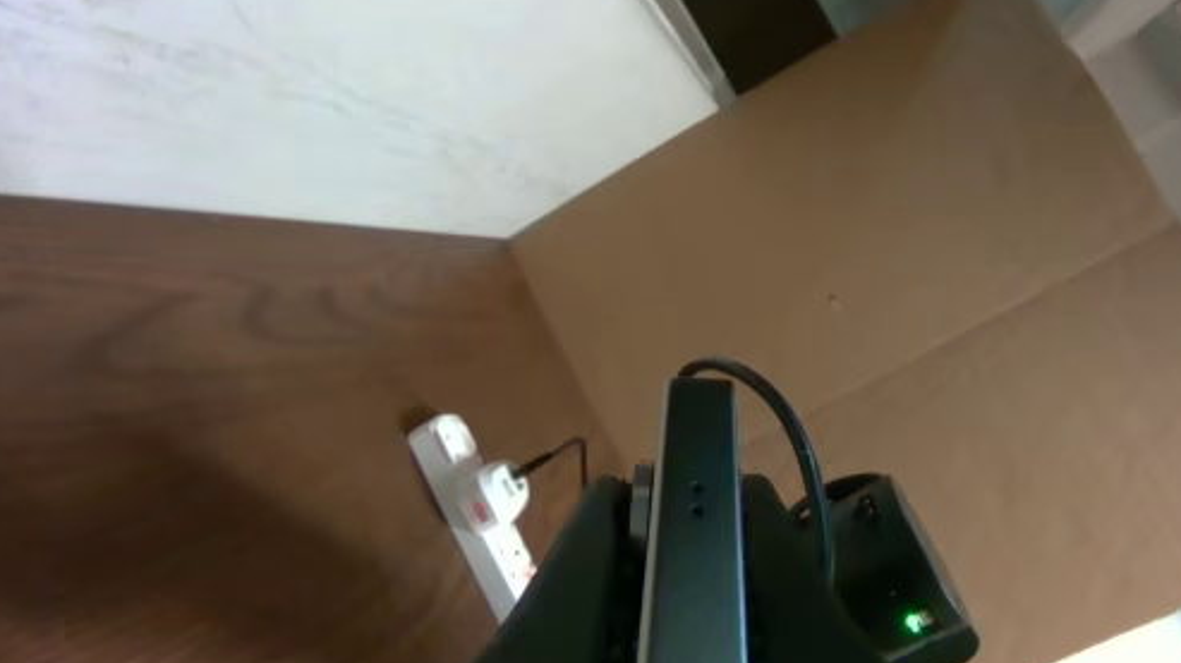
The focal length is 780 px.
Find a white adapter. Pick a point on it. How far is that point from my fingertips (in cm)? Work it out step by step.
Where the fingertips would meet: pixel (676, 520), depth ≈ 9.5 cm
White adapter: pixel (477, 487), depth ≈ 63.5 cm
Ahead = object depth - fingertip depth = 63.5 - 9.5 = 54.0 cm
Right of the fingertips ≈ -16.8 cm
Down from the fingertips ≈ 16.5 cm
Distance = sqrt(ahead^2 + right^2 + down^2) = sqrt(54.0^2 + (-16.8)^2 + 16.5^2) = 58.9 cm
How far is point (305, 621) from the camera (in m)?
0.474
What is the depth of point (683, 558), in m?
0.075
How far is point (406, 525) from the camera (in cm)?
60.7
